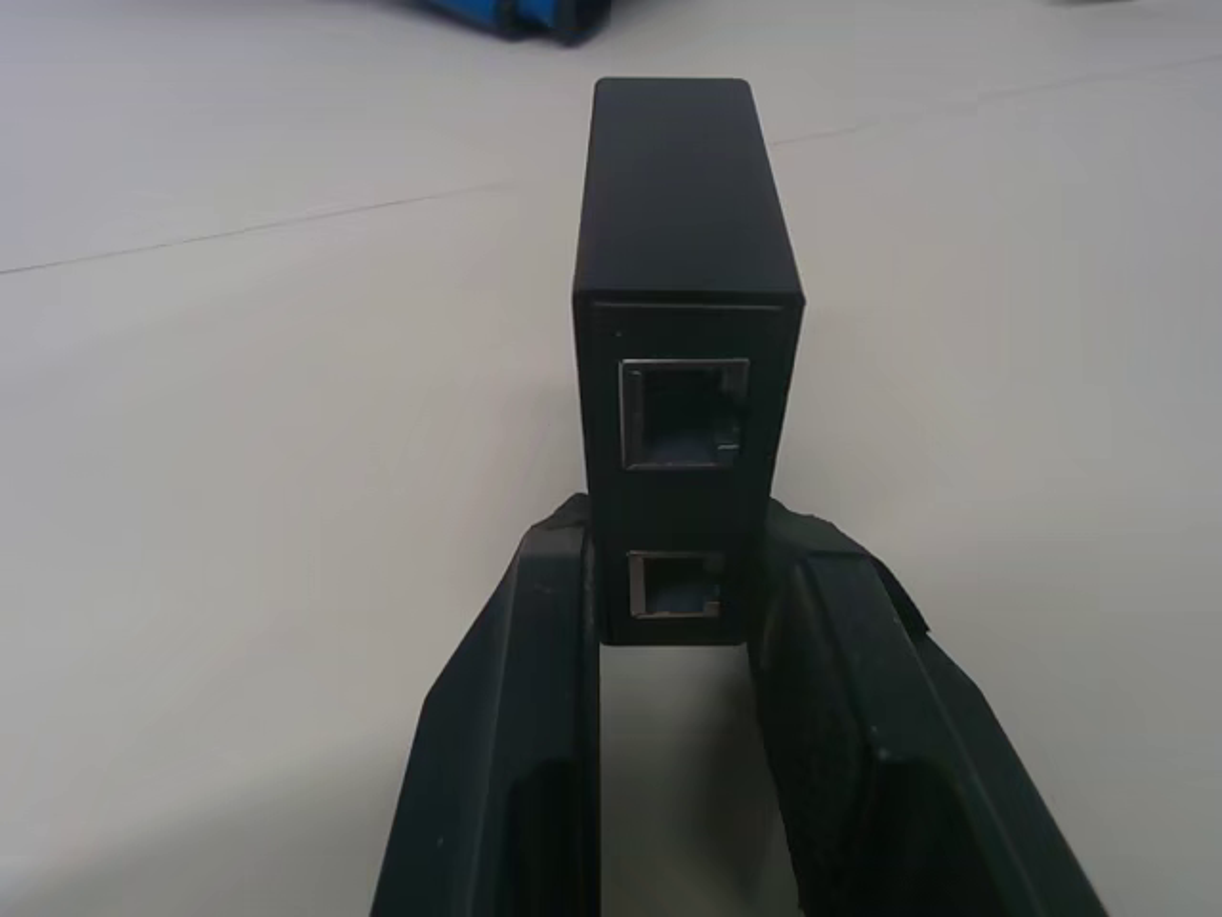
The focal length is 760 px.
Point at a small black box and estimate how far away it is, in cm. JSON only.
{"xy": [690, 300], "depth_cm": 7.0}
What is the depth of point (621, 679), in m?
0.093
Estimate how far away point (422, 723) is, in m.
0.064
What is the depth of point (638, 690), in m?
0.092
